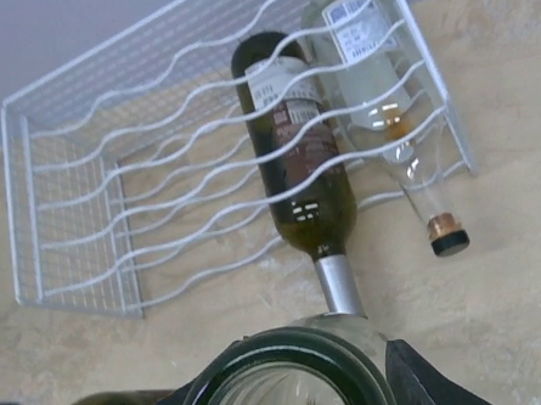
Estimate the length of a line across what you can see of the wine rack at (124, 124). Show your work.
Physical span ≈ 24.1 cm
Edges: (153, 13), (260, 258)
Apparent span = √((260 - 153)² + (258 - 13)²) = 267 px
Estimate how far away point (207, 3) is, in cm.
44.7
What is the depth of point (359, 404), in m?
0.101
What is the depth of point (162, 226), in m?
0.573
